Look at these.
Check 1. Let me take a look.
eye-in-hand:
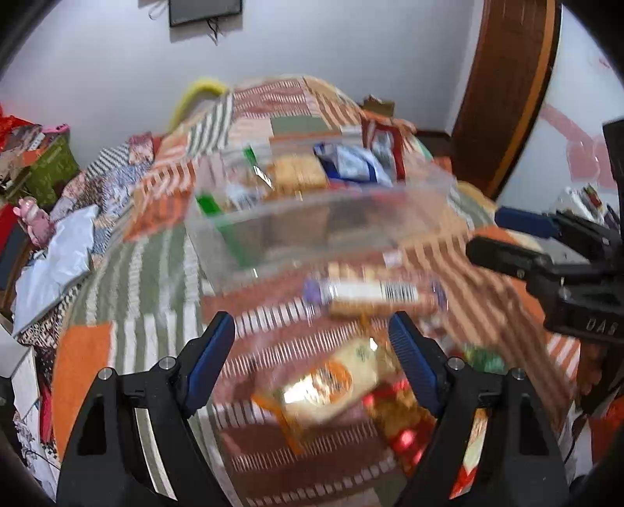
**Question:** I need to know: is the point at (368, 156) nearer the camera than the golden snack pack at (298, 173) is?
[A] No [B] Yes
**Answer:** [A]

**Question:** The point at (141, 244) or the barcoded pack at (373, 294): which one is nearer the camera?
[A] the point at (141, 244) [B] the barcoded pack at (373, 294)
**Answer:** [B]

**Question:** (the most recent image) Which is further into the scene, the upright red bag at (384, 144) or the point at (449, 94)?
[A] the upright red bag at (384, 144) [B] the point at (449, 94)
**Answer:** [B]

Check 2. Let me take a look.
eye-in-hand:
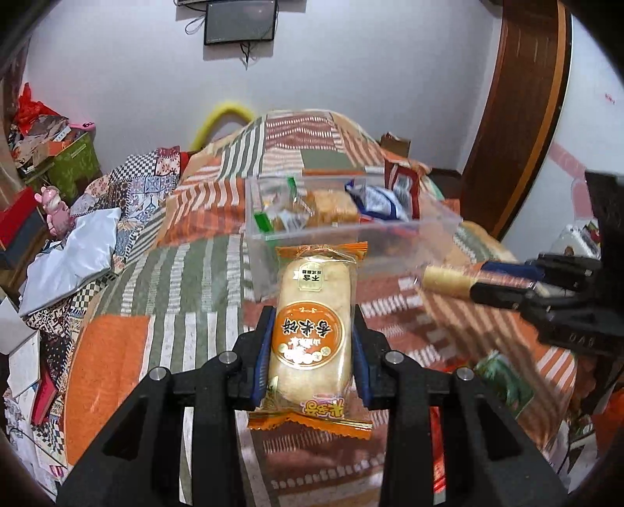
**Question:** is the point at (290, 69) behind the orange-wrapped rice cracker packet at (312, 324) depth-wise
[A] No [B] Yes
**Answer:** [B]

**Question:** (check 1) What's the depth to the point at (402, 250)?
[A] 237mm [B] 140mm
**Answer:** [A]

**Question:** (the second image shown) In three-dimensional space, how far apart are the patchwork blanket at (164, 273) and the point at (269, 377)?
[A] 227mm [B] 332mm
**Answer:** [A]

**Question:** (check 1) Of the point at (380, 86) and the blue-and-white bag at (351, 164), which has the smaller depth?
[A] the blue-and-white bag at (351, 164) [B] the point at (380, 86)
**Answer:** [A]

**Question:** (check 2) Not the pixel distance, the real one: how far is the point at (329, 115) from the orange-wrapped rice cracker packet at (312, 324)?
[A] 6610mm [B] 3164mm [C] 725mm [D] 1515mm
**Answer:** [C]

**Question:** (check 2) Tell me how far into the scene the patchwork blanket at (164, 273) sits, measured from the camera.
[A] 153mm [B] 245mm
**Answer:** [B]

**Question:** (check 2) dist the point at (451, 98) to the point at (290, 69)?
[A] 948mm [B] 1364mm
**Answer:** [B]

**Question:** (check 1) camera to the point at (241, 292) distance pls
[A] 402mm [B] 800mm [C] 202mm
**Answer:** [C]

